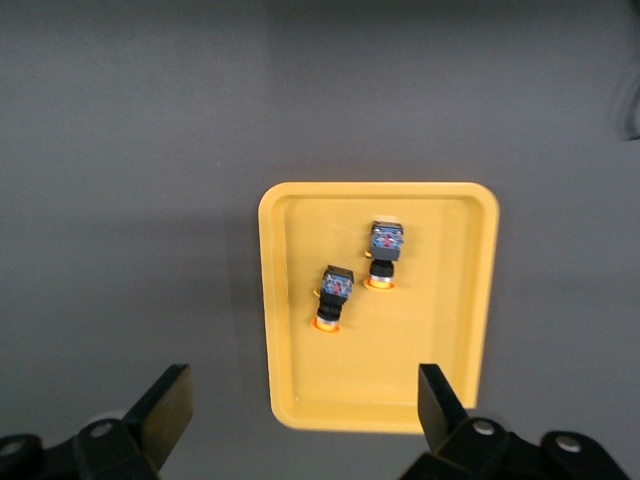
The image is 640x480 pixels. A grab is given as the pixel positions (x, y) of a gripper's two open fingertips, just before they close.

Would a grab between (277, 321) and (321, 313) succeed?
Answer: No

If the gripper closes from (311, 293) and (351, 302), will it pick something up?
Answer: Yes

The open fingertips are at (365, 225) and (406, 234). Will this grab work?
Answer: Yes

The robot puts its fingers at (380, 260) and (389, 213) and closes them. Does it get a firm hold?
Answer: No

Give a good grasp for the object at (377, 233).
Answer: [[359, 250], [404, 255]]

